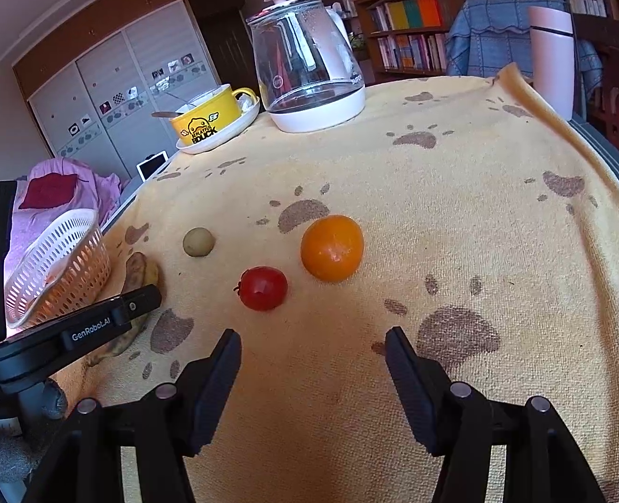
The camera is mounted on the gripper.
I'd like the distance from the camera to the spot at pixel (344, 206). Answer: 23.4 cm.
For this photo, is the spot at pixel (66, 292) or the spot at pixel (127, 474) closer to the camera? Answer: The spot at pixel (127, 474).
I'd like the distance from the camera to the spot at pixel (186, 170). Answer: 44.9 cm.
